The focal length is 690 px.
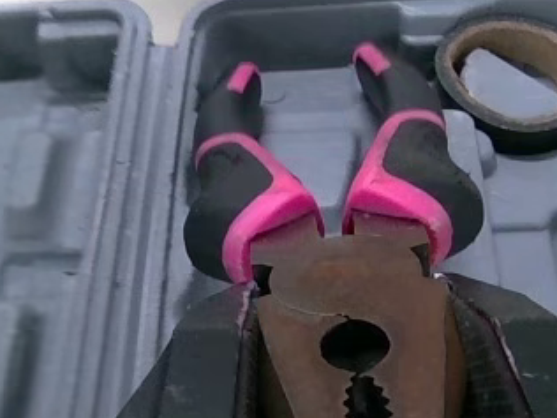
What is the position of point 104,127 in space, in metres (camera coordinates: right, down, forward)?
(-0.044, -0.021, 0.179)

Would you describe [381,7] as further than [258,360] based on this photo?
Yes

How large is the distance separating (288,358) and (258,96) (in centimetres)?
11.4

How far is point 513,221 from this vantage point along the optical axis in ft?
0.547

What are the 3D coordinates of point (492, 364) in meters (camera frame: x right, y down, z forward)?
(0.023, 0.016, 0.072)

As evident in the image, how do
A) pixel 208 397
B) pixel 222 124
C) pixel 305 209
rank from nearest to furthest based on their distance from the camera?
pixel 208 397 < pixel 305 209 < pixel 222 124

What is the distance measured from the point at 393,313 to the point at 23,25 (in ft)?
0.541

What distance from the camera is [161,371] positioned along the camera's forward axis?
74mm

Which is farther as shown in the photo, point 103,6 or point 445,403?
point 103,6

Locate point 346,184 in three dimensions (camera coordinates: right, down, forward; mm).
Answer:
(17, -6, 176)

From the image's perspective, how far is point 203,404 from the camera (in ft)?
0.222

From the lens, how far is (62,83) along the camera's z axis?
0.207 meters

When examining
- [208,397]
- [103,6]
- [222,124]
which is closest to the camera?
[208,397]

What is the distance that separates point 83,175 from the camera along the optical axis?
0.603 feet

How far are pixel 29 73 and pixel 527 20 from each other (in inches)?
5.78

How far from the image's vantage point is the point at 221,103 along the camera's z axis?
6.13 inches

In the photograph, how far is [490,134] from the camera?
6.92 inches

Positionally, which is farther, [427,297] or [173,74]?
[173,74]

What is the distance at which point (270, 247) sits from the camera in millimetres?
105

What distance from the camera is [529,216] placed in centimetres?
16.7

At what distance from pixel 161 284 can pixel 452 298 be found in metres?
0.087

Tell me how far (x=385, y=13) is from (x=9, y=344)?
13.2cm

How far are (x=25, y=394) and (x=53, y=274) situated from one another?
0.106ft
